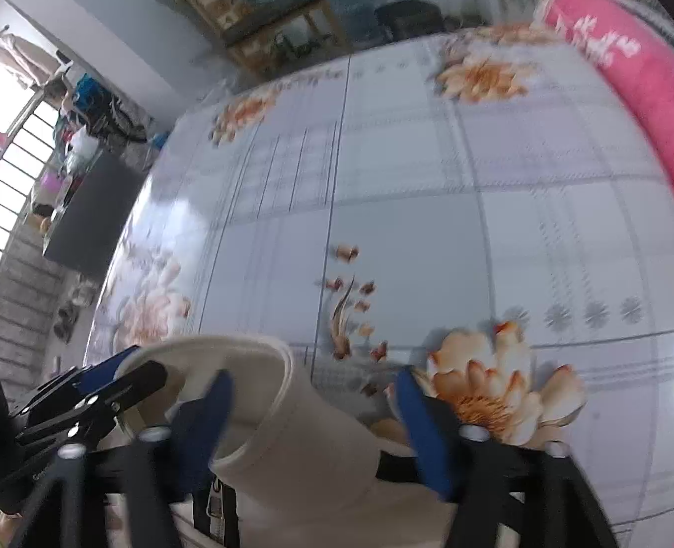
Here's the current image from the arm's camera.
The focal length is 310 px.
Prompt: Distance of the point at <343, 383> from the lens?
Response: 161 millimetres.

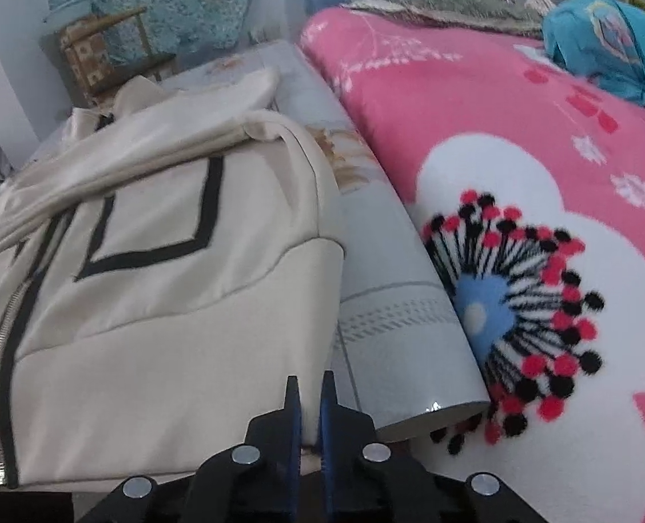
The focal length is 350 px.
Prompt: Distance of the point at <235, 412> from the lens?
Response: 132 millimetres.

